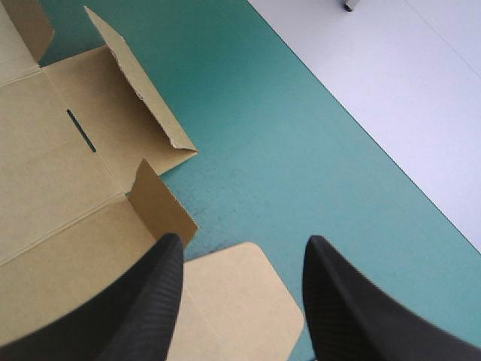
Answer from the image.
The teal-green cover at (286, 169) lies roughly 38.5cm from the fingertips.
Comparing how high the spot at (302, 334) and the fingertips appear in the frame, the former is lower.
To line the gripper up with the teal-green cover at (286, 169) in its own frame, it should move 6.1cm right and 11.3cm down.
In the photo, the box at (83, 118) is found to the left of the gripper.
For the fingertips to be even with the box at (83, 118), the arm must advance 31.7cm.
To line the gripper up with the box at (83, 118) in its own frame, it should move 18.3cm left and 3.1cm down.
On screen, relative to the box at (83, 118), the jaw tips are lower.
